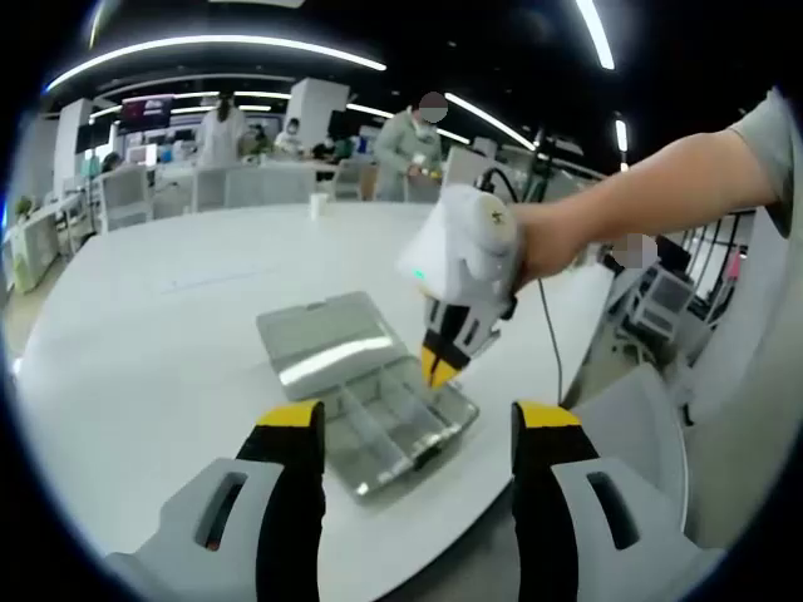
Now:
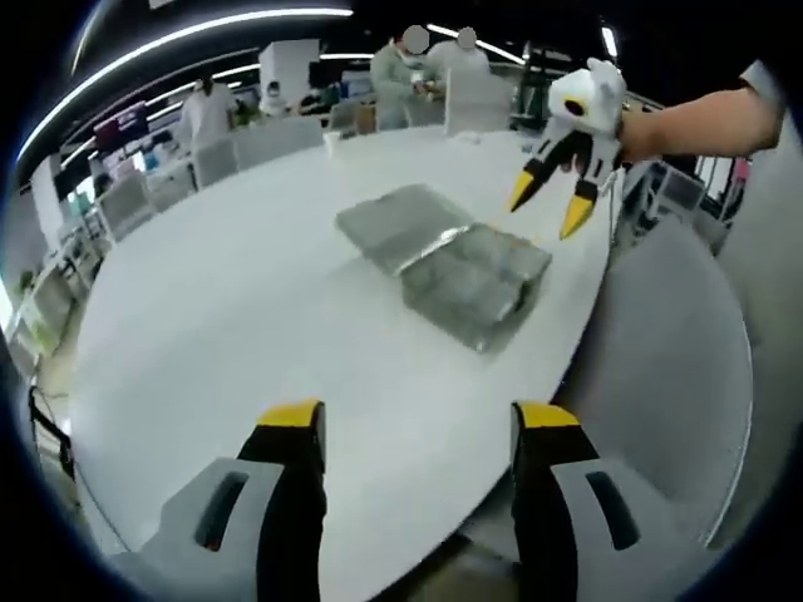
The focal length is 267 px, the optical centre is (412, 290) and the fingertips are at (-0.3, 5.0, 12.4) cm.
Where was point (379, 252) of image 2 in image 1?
[288, 366]
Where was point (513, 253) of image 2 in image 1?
[439, 399]
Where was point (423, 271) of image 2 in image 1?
[332, 398]
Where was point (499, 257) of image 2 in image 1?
[421, 401]
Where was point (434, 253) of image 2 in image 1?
[348, 382]
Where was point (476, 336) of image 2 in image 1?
[363, 487]
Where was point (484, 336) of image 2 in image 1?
[374, 488]
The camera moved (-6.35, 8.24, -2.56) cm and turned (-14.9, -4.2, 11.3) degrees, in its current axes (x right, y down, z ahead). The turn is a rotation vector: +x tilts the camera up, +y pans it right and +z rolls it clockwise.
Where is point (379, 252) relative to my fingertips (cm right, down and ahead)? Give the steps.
In image 1: (288, 366)
Lens distortion: too large to triangulate
Depth by eye: about 30.8 cm
Right of the camera = (x - centre x) * depth / focal length = (379 - 412) * 30.8 / 267 = -3.8 cm
Down from the camera = (y - centre y) * depth / focal length = (252 - 290) * 30.8 / 267 = -4.4 cm
From the fingertips = (right, down, depth) - fingertips = (-3.8, -4.4, 30.8) - (-0.3, 5.0, 12.4) = (-3.5, -9.4, 18.4) cm
Between the fingers? no
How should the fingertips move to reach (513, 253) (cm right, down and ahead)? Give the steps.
In image 1: (439, 399)
Lens distortion: too large to triangulate
Depth by eye: about 32.5 cm
Right of the camera: about 13.1 cm
Down from the camera: about -4.7 cm
From the fingertips = (right, down, depth) - fingertips = (13.1, -4.7, 32.5) - (-0.3, 5.0, 12.4) = (13.4, -9.7, 20.1) cm
Between the fingers? no
